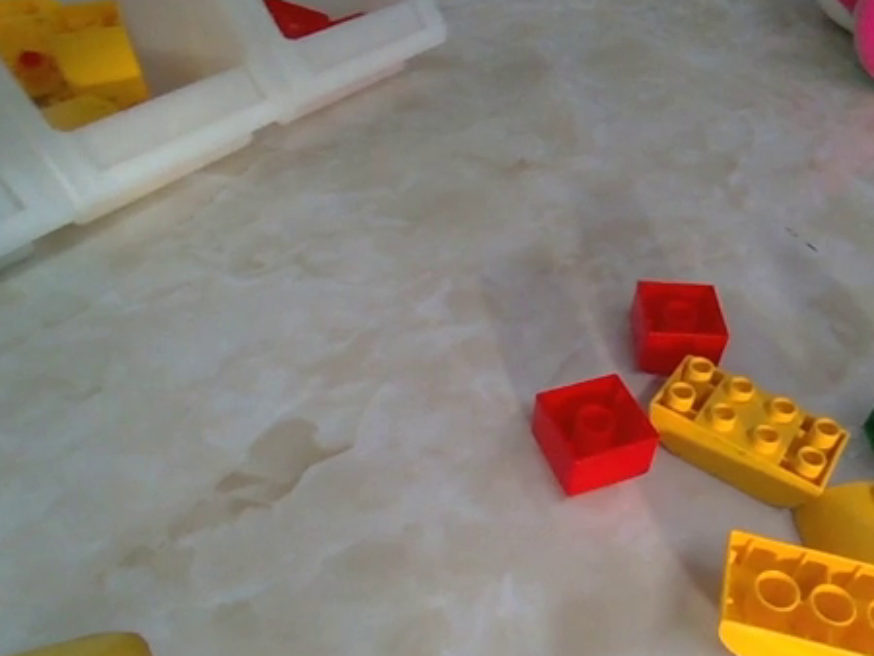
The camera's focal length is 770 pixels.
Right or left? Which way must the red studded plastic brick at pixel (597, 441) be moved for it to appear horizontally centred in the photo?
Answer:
Left.
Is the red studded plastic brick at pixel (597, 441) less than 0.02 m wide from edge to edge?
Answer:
No.
